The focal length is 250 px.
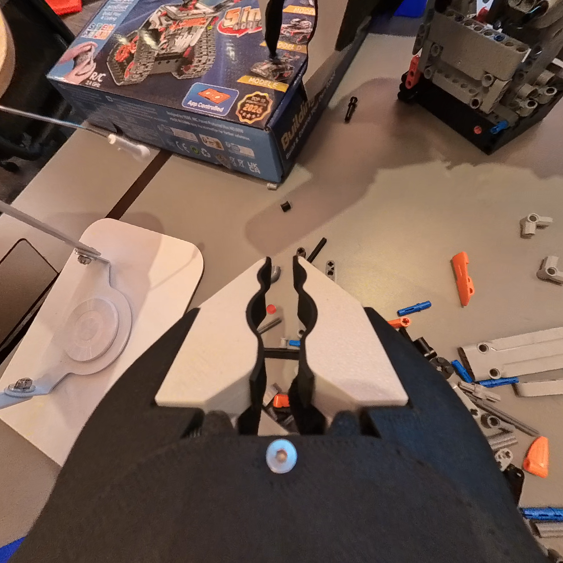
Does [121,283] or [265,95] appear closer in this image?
[265,95]

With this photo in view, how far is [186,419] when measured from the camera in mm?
59

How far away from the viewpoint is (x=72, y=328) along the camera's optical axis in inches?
9.63

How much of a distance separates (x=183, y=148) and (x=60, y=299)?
21.1 cm

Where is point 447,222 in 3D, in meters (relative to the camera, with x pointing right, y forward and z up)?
(0.137, 0.203, 0.049)

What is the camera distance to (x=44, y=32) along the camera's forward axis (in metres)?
0.828

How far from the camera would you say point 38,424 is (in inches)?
9.14

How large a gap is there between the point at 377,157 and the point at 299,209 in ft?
0.292

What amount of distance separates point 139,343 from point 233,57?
0.276 metres

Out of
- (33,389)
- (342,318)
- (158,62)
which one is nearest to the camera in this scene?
(342,318)

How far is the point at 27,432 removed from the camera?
232 mm

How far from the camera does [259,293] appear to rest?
0.102 meters

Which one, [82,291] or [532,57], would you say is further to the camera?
[82,291]

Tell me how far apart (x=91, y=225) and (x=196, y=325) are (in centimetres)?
29.1

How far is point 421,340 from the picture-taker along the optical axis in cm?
17.7

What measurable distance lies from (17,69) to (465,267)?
1.309 meters

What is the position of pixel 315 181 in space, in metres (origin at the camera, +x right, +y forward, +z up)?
(0.034, 0.243, 0.099)

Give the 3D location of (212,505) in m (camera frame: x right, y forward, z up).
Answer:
(-0.012, 0.042, -0.039)

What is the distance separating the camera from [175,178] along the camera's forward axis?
28.6cm

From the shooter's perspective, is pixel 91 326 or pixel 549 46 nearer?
pixel 549 46

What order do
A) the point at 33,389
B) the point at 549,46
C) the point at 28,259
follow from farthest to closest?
the point at 28,259
the point at 33,389
the point at 549,46

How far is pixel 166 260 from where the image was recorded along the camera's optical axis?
0.829ft

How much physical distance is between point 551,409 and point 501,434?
3.6 cm
